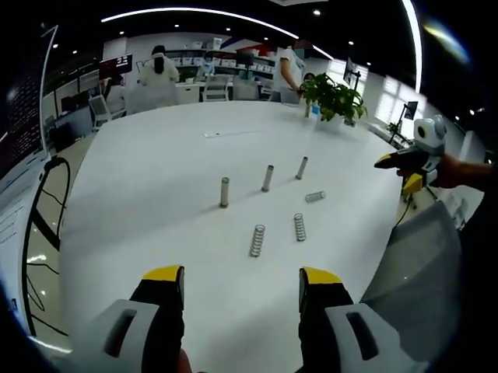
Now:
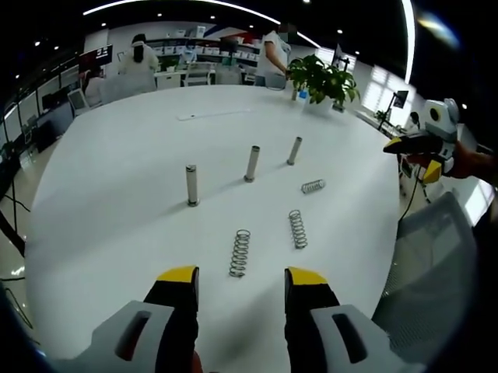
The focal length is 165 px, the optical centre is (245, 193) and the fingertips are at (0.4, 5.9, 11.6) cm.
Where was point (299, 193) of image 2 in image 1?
[303, 201]
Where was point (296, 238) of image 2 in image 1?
[298, 233]
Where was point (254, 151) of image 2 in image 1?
[270, 169]
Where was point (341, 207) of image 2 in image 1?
[337, 213]
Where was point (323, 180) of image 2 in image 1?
[324, 192]
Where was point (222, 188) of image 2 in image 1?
[245, 196]
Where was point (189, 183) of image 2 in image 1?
[223, 190]
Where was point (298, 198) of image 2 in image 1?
[302, 205]
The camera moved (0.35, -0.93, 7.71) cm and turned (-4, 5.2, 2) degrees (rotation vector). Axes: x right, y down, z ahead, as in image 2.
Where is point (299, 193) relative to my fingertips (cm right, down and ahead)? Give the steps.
Match in image 1: (303, 201)
Lens distortion: too large to triangulate
Depth by eye ≈ 25.6 cm
Right of the camera ≈ 8.7 cm
Down from the camera ≈ -0.1 cm
From the fingertips = (right, down, depth) − fingertips = (8.7, -0.1, 25.6) − (0.4, 5.9, 11.6) = (8.3, -6.0, 14.0) cm
Between the fingers? no
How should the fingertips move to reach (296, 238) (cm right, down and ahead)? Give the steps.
Match in image 1: (298, 233)
Lens distortion: small
With the camera's turn undone = (298, 233) rotated by (4, -5.2, -2) degrees = (282, 219)
Parallax in y = 219 − 238 = -19 px
Pixels from centre = 219 − 193 = 26 px
Depth = (focal length × move down − pixels from centre × move ahead) ÷ parallax = (165 × (-0.93) − 26 × 7.71) ÷ (-19) = (-153.45 − 200.46) ÷ (-19) = -353.91 ÷ (-19) = 18.6 cm
Right of the camera ≈ 6.2 cm
Down from the camera ≈ 5.3 cm
From the fingertips = (right, down, depth) − fingertips = (6.2, 5.3, 18.6) − (0.4, 5.9, 11.6) = (5.8, -0.6, 7.0) cm
Between the fingers? no
